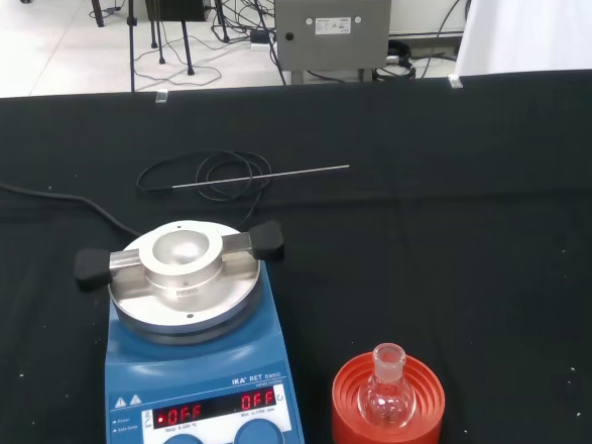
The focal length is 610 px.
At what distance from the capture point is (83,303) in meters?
0.678

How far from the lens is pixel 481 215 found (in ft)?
2.570

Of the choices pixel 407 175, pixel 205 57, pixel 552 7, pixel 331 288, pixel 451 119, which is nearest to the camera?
pixel 331 288

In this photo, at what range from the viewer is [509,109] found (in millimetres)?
990

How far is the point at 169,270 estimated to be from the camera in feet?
1.789

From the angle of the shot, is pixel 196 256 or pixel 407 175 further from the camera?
pixel 407 175

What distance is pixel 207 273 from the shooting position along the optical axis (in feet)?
1.822

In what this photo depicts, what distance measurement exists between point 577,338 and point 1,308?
0.607 meters

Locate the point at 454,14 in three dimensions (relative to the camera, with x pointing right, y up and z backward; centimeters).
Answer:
(70.6, 92.6, -278.3)

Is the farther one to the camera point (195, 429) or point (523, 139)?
point (523, 139)

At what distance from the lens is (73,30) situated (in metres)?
3.166

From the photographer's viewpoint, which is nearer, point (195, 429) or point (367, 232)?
point (195, 429)

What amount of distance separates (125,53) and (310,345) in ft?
8.621

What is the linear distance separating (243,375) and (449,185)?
43.6 centimetres

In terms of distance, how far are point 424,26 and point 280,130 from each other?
209.7 cm

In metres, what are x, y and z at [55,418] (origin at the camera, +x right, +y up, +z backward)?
(-0.220, -0.180, -0.567)

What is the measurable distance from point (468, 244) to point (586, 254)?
13.3cm

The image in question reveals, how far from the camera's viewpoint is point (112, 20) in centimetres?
325.3

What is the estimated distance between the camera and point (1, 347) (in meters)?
0.632

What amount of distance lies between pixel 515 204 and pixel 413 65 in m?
2.183

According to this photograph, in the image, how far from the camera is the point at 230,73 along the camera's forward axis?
9.058 feet

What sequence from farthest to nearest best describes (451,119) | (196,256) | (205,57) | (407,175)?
(205,57) > (451,119) > (407,175) > (196,256)

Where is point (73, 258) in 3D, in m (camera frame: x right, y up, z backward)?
(-0.264, -0.044, -0.735)
